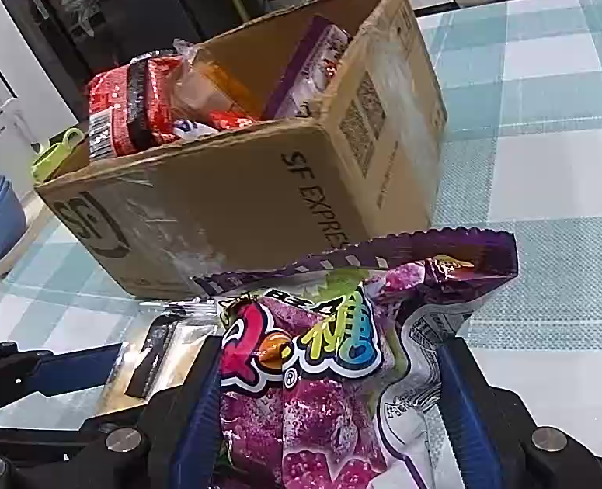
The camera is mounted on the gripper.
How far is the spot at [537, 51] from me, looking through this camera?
0.37 m.

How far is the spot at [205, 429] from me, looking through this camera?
0.09 m.

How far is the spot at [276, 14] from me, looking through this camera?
0.32 m.

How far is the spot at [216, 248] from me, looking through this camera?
0.25 m.

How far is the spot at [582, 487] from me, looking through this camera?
0.06 m.

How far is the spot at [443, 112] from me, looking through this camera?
0.33 m.

